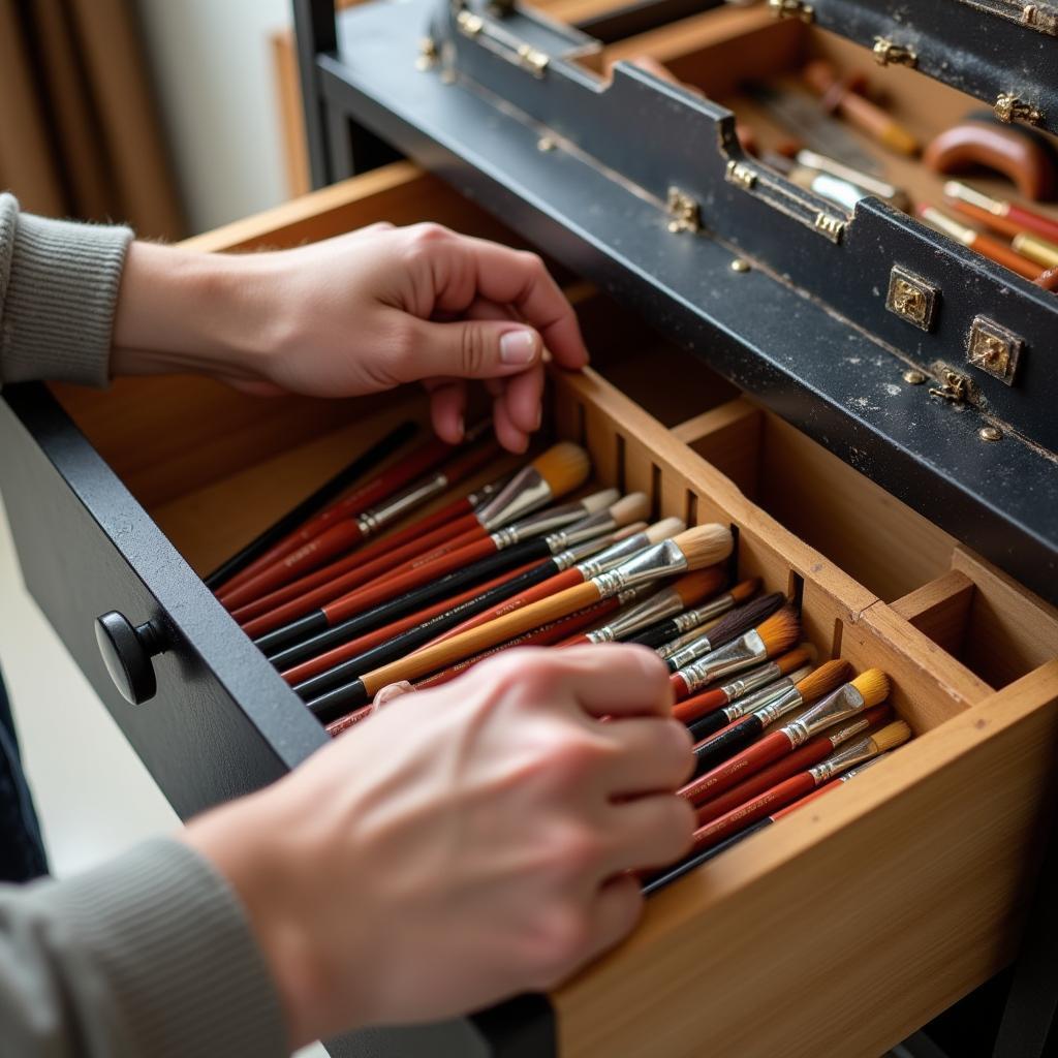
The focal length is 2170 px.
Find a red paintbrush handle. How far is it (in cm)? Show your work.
Location: (391, 629)
Opposite edges: (284, 678), (534, 564)
Size in pixels = sqrt((534 - 284)**2 + (678 - 564)**2) = 275 px
Real size ~ 11.0 cm
Depth = focal length * real size / size in pixels = 2170 * 11.0 / 275 = 86.8 cm
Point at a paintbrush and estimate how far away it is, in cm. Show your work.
Location: (556, 608)
Opposite edges: (343, 703), (730, 531)
Size in pixels = sqrt((730 - 343)**2 + (703 - 531)**2) = 424 px
Real size ~ 16.8 cm
Depth = focal length * real size / size in pixels = 2170 * 16.8 / 424 = 86.0 cm
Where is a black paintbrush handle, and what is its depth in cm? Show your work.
Location: (408, 603)
Opposite edges: (269, 660), (546, 541)
Size in pixels = sqrt((546 - 269)**2 + (660 - 541)**2) = 301 px
Real size ~ 12.3 cm
Depth = focal length * real size / size in pixels = 2170 * 12.3 / 301 = 88.7 cm
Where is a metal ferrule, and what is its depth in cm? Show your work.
Location: (540, 525)
Opposite edges: (492, 539), (593, 516)
Size in pixels = sqrt((593 - 492)**2 + (539 - 516)**2) = 104 px
Real size ~ 4.4 cm
Depth = focal length * real size / size in pixels = 2170 * 4.4 / 104 = 91.8 cm
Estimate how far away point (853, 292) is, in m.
0.86
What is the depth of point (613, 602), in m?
0.88
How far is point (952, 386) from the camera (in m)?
0.83
